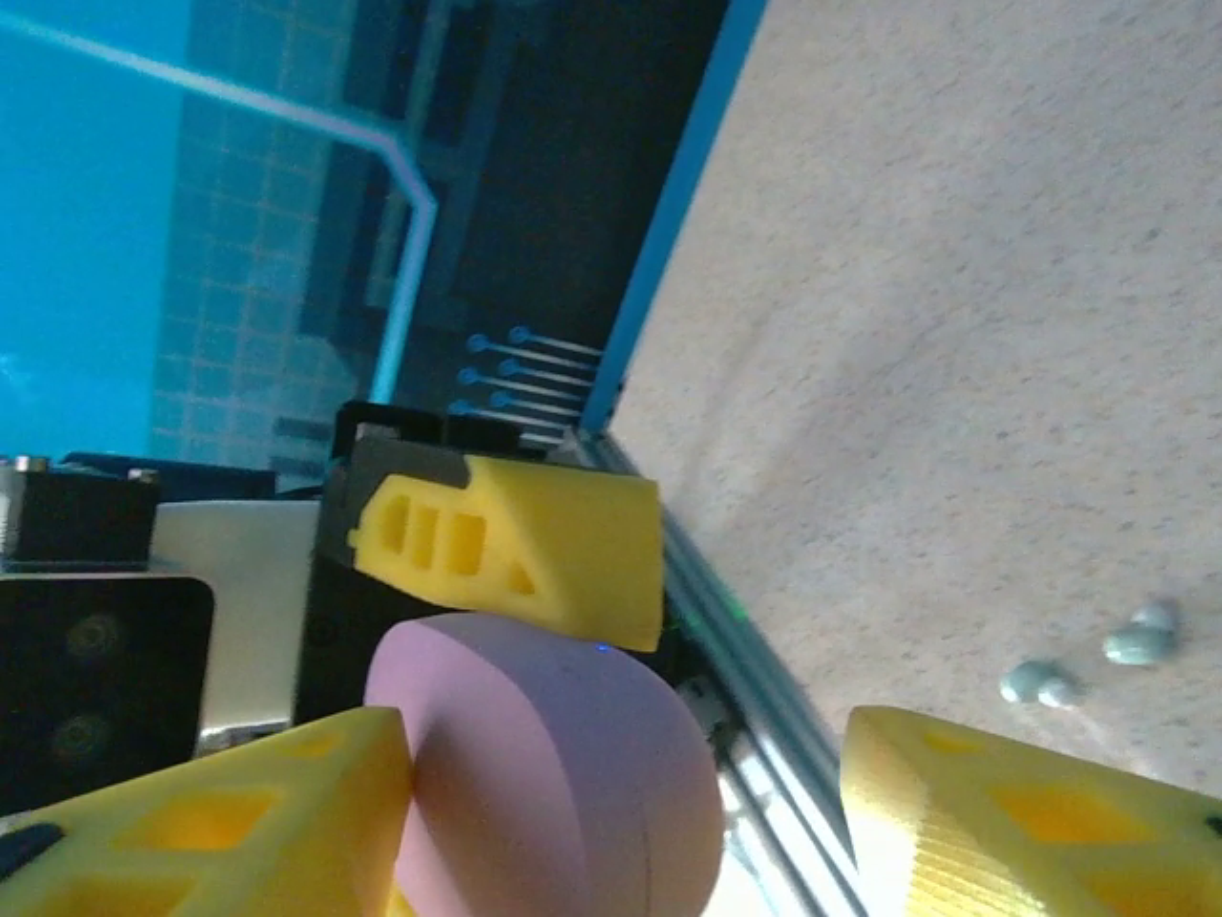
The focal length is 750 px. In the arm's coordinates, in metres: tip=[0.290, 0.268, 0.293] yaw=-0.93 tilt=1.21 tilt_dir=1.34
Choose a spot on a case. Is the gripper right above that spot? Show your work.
Case: pixel (554, 784)
Going straight down, the gripper lands at: (624, 743)
Gap right in the picture ~ 0.009 m, ignoring height (the point only appears left of the landing spot because of the viewpoint)
Gap up in the picture ~ -0.004 m
Picture right, in the arm's axes = (cos(yaw), sin(yaw)) = (cos(-0.93), sin(-0.93)) = (0.598, -0.802)
Picture up, in the arm's axes = (-sin(yaw), cos(yaw)) = (0.802, 0.598)
Move = gap right * picture right + gap up * picture up = 0.009 * (0.598, -0.802) + (-0.004) * (0.802, 0.598) = (0.002, -0.010) m
Goal = tip + move = (0.290, 0.268) + (0.002, -0.010) = (0.292, 0.258) m
Length of the move = sqrt(0.002**2 + (-0.010)**2) = 0.010 m
Lined up (within 0.02 m)? 0.010 < 0.02, so yes
